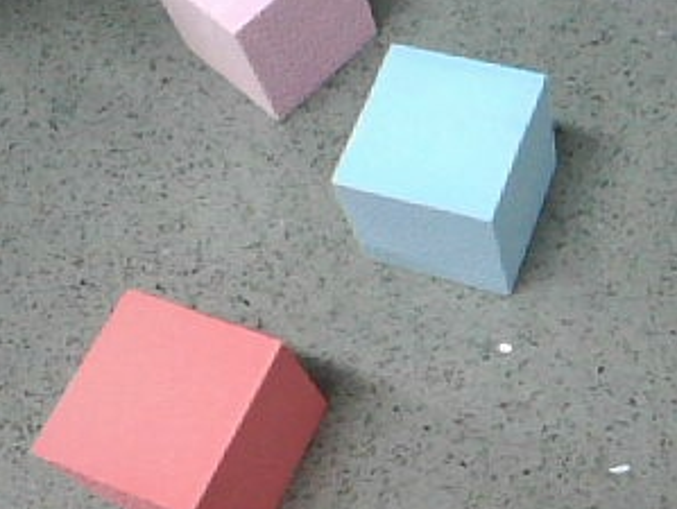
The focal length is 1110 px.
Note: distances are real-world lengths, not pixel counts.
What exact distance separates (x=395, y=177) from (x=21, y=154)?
0.198m

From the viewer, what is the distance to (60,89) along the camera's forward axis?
1.686 feet

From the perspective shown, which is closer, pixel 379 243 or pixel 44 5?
pixel 379 243

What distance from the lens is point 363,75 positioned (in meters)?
0.479

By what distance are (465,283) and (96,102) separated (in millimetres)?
191

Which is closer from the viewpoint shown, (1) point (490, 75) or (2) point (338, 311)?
(1) point (490, 75)

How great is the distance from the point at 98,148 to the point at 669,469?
0.900 feet

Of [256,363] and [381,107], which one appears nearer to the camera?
[256,363]

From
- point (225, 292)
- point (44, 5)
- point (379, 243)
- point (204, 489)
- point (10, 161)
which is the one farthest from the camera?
point (44, 5)

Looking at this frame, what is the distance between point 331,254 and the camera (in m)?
0.442

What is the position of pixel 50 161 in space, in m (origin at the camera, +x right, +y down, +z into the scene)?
(-0.122, -0.039, 0.496)

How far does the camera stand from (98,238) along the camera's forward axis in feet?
1.547

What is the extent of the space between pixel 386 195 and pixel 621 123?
0.120 meters

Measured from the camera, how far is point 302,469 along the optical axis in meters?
0.403

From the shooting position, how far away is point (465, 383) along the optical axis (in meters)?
0.403

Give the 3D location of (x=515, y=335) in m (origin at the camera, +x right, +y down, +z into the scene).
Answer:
(0.065, 0.030, 0.407)

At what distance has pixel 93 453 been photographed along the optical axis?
35.8cm

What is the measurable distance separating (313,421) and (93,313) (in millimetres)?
108

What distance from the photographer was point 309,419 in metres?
0.399

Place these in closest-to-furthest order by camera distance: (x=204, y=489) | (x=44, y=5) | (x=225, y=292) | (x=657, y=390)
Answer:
(x=204, y=489) < (x=657, y=390) < (x=225, y=292) < (x=44, y=5)

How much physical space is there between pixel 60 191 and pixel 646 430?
263mm

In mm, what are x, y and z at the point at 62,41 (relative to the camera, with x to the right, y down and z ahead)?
(-124, -96, 527)

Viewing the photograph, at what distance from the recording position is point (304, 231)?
1.475 feet
